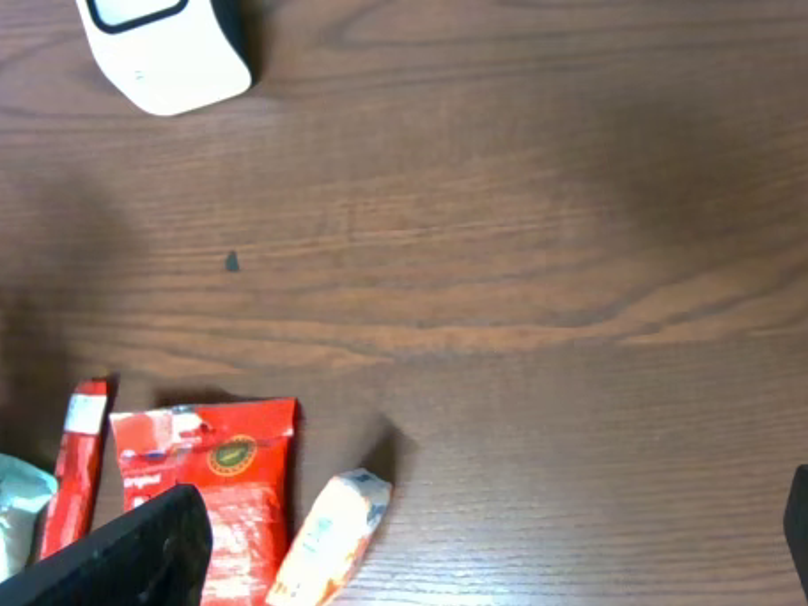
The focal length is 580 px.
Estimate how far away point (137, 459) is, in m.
0.352
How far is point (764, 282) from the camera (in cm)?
34.0
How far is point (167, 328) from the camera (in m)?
0.396
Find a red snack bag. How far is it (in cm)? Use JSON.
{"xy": [82, 443], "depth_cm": 38.1}
